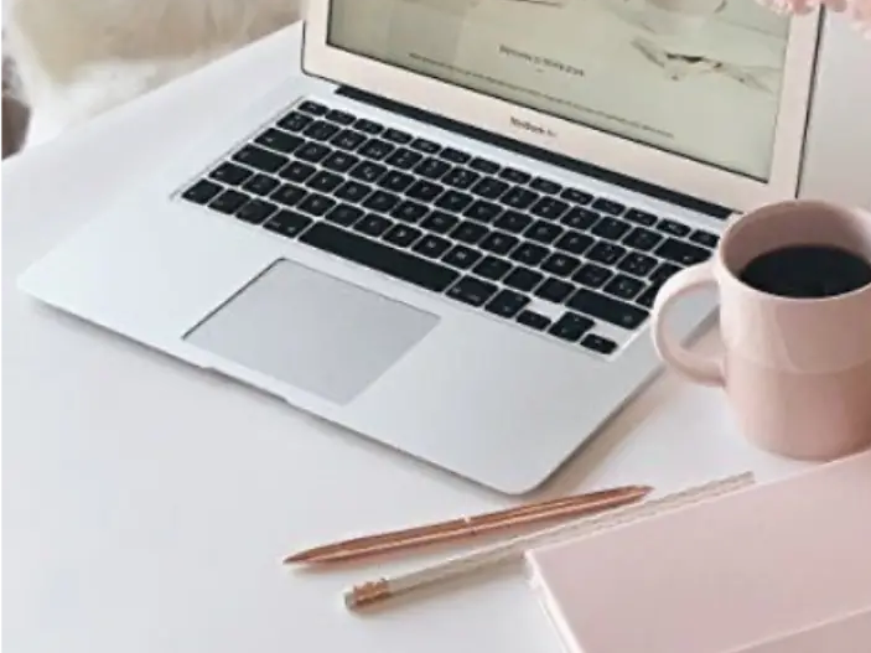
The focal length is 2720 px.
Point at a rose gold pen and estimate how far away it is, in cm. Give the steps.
Position in the image: (470, 527)
Edges: (284, 561), (651, 490)
Size in pixels = √((651 - 284)² + (561 - 490)²) = 374 px
Physical size ≈ 15.0 cm
Distance from the camera = focal length × physical size / size in pixels = 2720 × 15.0 / 374 = 109.1 cm
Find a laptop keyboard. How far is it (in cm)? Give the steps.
Position in the image: (456, 223)
Edges: (211, 167), (701, 260)
Size in pixels = √((701 - 211)² + (260 - 167)²) = 499 px
Physical size ≈ 23.1 cm
Distance from the camera = focal length × physical size / size in pixels = 2720 × 23.1 / 499 = 125.9 cm
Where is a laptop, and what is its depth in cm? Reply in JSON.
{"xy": [480, 102], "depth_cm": 131.2}
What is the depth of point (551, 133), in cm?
129.1
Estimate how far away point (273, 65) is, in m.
1.421
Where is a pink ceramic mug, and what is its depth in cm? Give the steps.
Position in the image: (796, 337)
Edges: (763, 206), (830, 459)
Size in pixels = √((830 - 763)² + (459 - 206)²) = 262 px
Physical size ≈ 10.7 cm
Distance from the camera = focal length × physical size / size in pixels = 2720 × 10.7 / 262 = 111.1 cm
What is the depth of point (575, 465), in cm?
113.1
